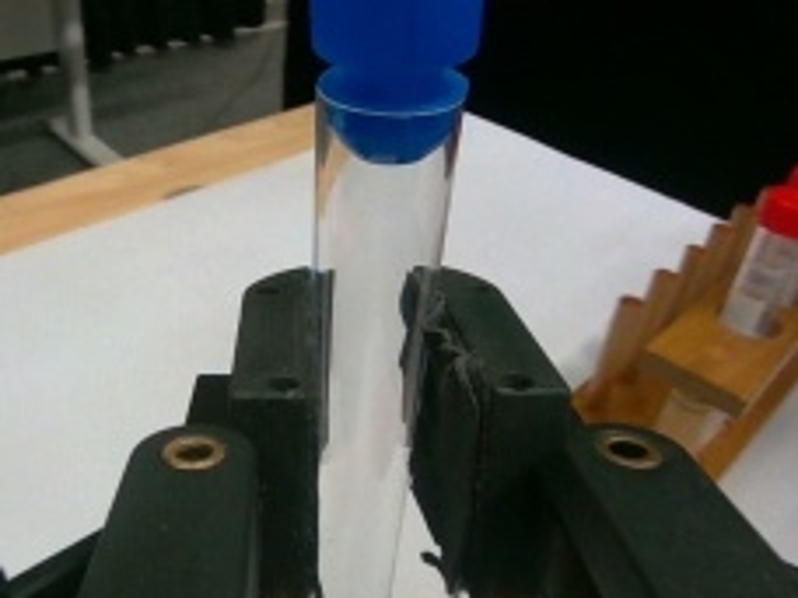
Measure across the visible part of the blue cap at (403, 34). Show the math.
True size ~ 1.3 cm
Opposite edges: (313, 34), (477, 34)
Apparent size = 477 - 313 = 164 px
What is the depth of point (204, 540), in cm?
6.0
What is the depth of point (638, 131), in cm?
102.0
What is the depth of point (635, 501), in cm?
6.4
